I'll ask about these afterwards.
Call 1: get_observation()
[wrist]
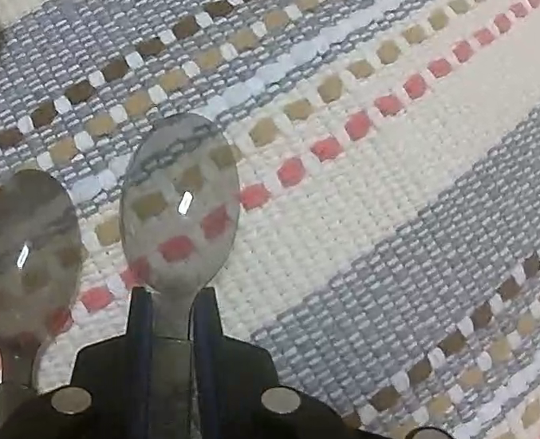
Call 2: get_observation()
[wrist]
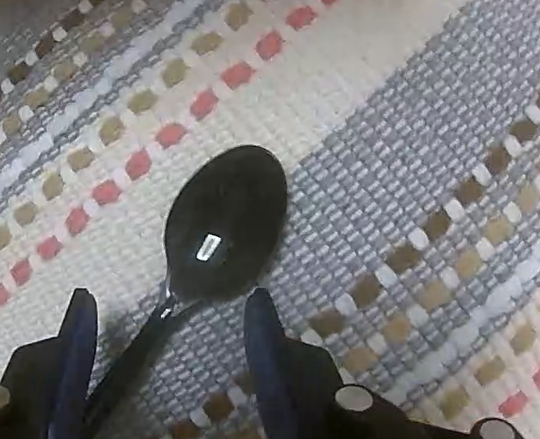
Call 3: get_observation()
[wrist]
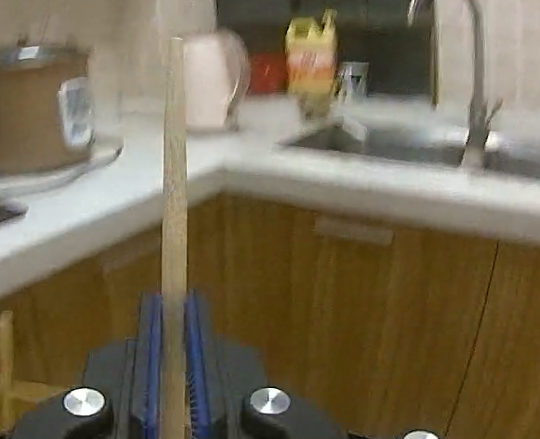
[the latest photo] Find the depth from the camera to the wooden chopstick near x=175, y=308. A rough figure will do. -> 4 inches.
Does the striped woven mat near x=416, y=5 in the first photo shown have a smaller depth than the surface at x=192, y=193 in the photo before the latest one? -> No.
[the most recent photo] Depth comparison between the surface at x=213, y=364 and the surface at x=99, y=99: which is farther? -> The surface at x=99, y=99.
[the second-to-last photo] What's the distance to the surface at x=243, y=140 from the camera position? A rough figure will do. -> 5 inches.
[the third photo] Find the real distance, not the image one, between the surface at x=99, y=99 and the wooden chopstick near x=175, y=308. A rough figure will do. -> 53 inches.
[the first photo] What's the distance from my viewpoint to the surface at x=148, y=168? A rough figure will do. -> 5 inches.
